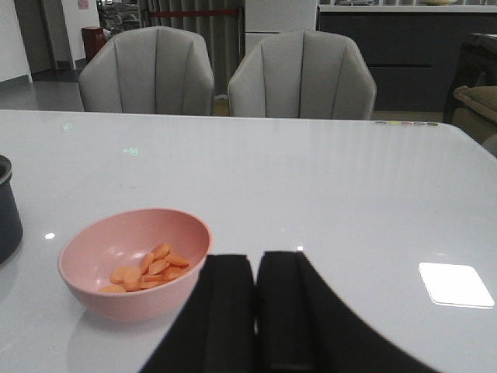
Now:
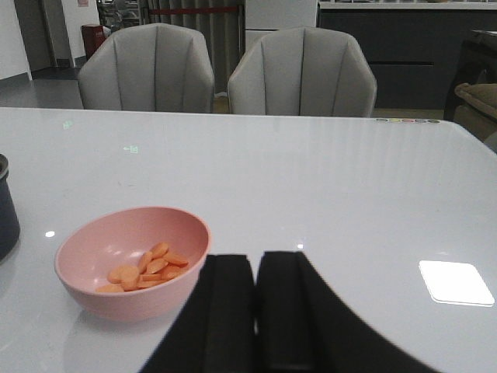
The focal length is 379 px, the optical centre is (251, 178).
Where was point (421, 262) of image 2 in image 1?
[421, 264]
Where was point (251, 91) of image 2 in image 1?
[251, 93]
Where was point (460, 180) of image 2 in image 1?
[459, 182]
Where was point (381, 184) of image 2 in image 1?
[381, 186]
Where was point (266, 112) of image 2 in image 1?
[266, 114]
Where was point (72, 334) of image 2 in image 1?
[75, 335]
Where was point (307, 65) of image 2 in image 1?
[307, 68]
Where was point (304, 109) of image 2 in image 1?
[303, 112]
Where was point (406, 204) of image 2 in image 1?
[405, 206]
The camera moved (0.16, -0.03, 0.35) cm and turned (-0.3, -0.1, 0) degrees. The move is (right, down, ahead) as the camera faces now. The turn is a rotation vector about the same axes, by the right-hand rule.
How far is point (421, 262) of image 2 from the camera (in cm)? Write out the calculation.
Match in image 1: (421, 264)
Lens distortion: small
Corrected for the turn = (421, 264) rotated by (0.3, 0.1, 0) degrees = (422, 262)
Disparity in x = 422 - 421 = 1 px, too small to triangulate
Depth by eye ≈ 40.6 cm
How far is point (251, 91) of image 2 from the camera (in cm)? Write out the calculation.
Match in image 1: (251, 93)
Lens distortion: small
Corrected for the turn = (251, 93) rotated by (0.3, 0.1, 0) degrees = (252, 91)
Disparity in x = 252 - 251 = 1 px, too small to triangulate
Depth by eye ≈ 114.4 cm
